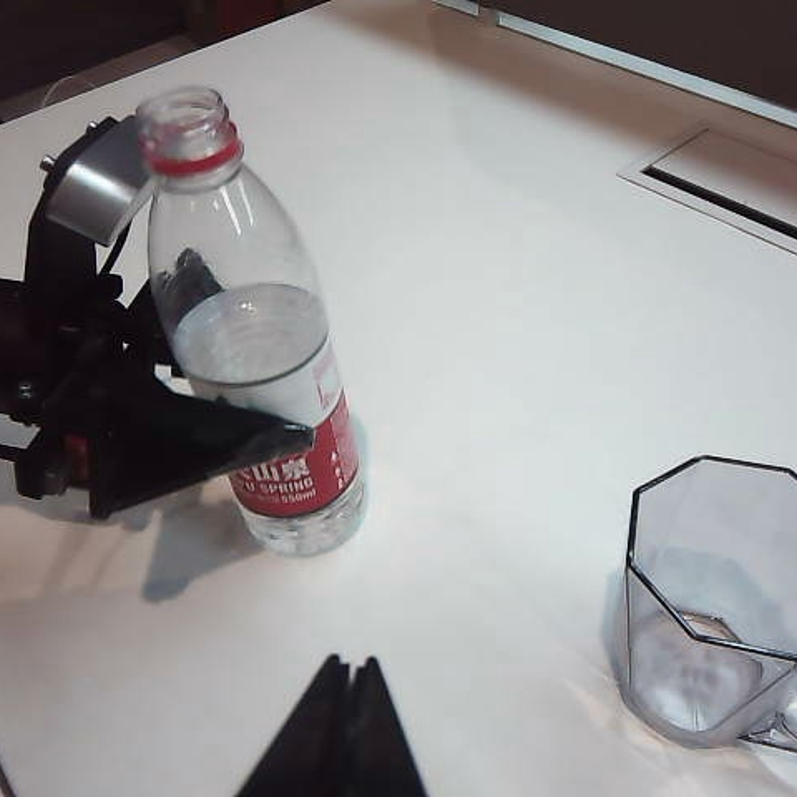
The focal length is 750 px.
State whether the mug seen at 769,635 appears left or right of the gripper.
In the photo, the mug seen at 769,635 is found to the right of the gripper.
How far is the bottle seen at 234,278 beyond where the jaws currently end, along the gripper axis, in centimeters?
The approach-axis offset between the TCP and the bottle seen at 234,278 is 17.3 cm.
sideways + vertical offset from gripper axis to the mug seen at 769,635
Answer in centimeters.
The in-plane displacement from the gripper axis to the mug seen at 769,635 amounts to 14.9 cm right and 16.8 cm down.
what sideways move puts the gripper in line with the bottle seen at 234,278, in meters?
Compared with the fingertips, the bottle seen at 234,278 sits off to the side by 0.059 m left.
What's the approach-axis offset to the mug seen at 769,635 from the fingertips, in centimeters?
Measured along the approach axis, the fingertips are short of the mug seen at 769,635 by 15.8 cm.
